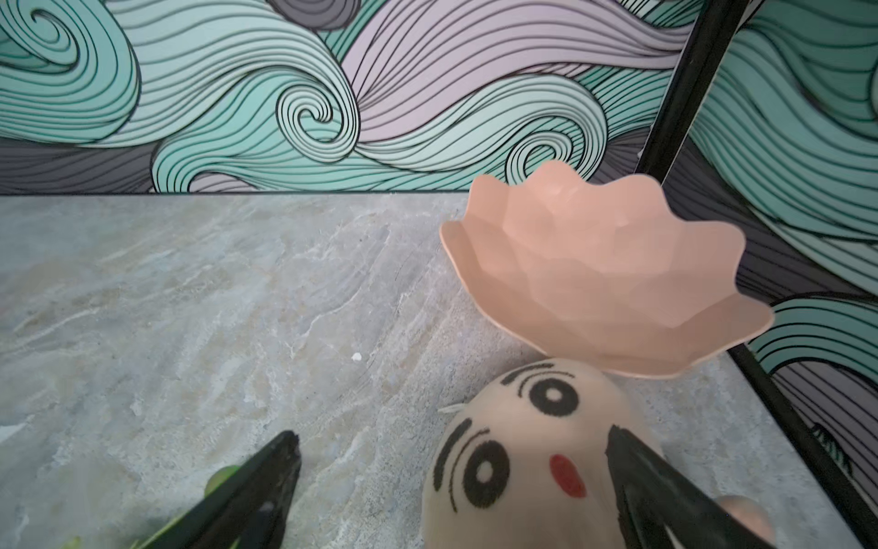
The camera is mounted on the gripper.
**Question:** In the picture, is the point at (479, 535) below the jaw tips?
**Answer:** Yes.

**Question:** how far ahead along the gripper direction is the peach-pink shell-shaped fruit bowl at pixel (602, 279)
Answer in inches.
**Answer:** 9.1 inches.

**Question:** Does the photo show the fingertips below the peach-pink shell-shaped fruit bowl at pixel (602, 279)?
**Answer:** Yes.

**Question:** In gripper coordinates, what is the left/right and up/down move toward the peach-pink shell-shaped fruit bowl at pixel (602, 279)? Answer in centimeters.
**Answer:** Right 16.3 centimeters / down 6.6 centimeters.

